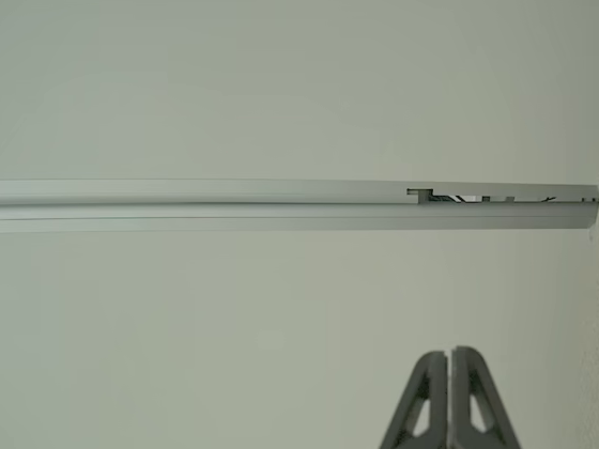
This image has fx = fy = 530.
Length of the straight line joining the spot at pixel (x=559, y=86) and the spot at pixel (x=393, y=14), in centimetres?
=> Around 21.3 cm, point to point.
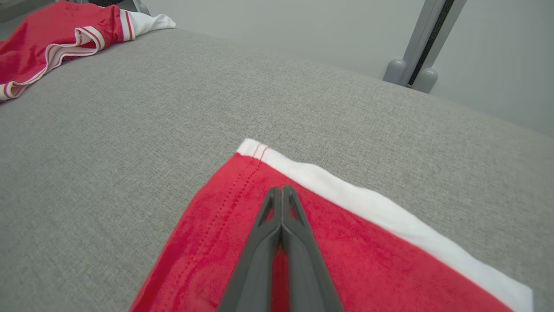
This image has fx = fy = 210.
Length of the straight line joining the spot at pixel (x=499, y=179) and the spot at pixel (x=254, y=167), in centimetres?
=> Around 18.6 cm, point to point.
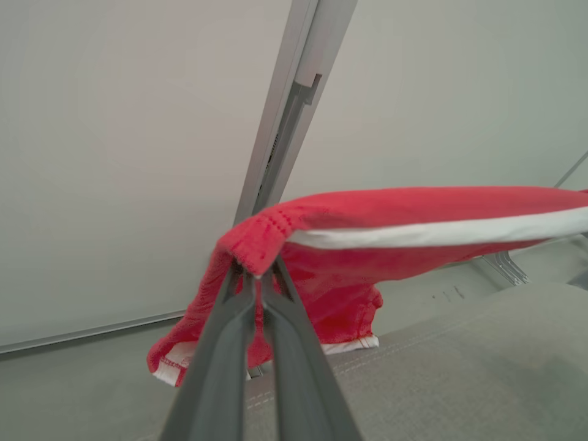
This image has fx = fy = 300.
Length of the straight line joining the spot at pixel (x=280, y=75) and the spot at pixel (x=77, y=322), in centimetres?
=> Around 43.6 cm, point to point.
